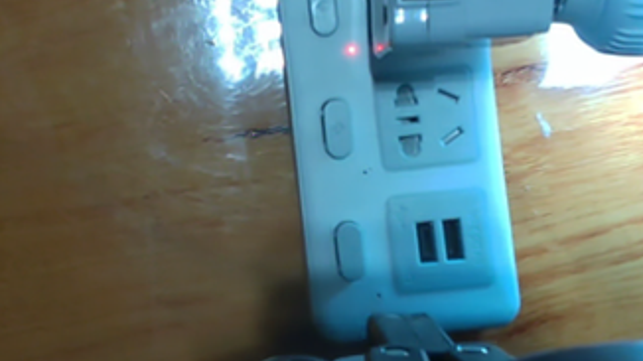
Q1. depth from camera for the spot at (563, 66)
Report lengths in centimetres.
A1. It's 34.0 cm away.

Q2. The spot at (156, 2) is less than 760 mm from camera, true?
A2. yes

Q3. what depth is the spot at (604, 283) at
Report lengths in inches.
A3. Roughly 13.5 in.

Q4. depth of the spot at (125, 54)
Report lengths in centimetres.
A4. The spot at (125, 54) sits about 33.1 cm away.

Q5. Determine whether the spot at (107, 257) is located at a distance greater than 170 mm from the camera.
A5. yes

